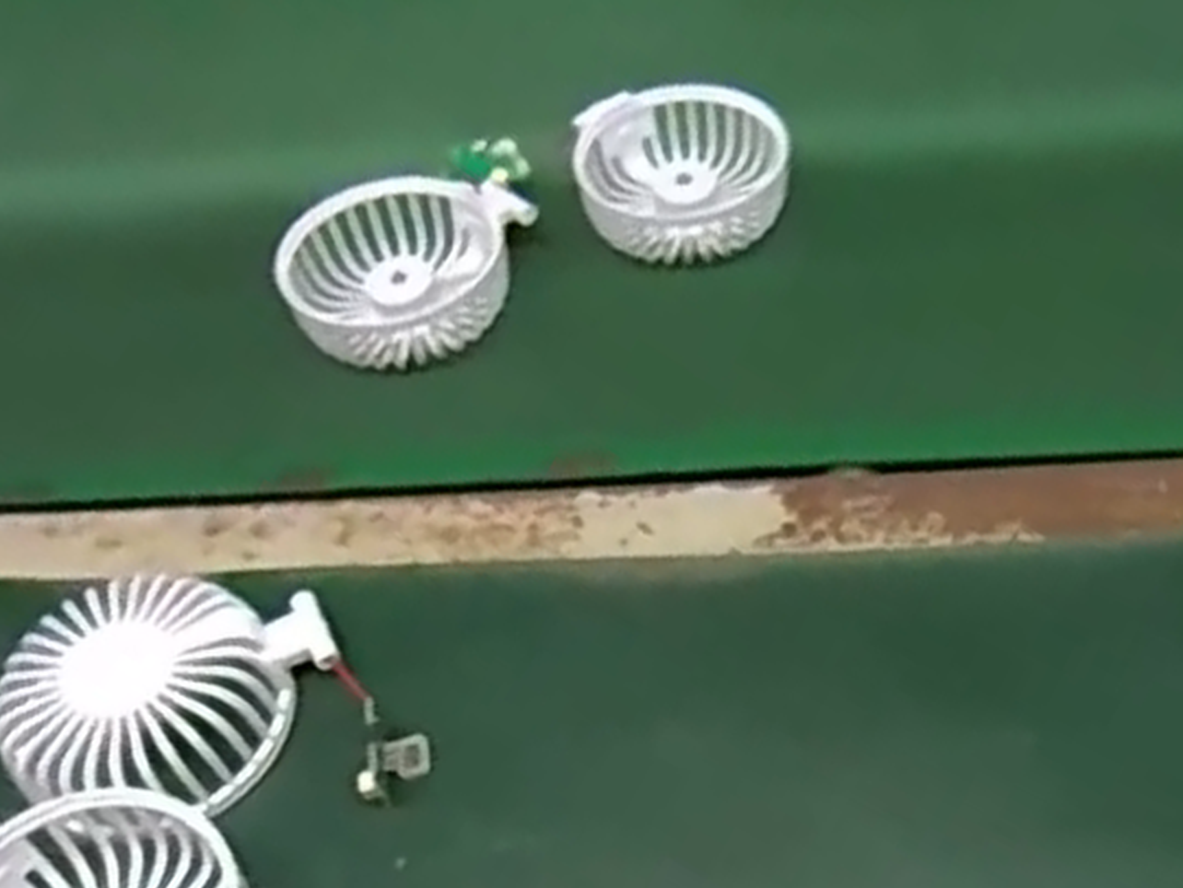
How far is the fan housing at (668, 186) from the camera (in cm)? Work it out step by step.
Edge pixels: (572, 174), (790, 174)
Actual size ≈ 9.5 cm
Size in pixels = 790 − 572 = 218 px
Focal length ≈ 1440 px
Depth = focal length × actual size ÷ size in pixels = 1440 × 9.5 ÷ 218 = 62.8 cm
